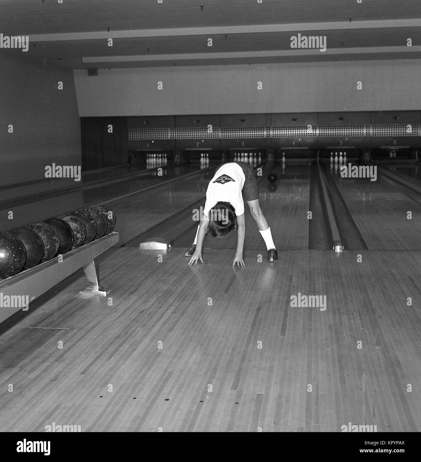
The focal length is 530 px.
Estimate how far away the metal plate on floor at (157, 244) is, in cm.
478.5
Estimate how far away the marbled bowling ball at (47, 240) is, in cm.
298.2
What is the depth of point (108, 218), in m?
3.82
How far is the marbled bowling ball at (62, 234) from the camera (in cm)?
316.8
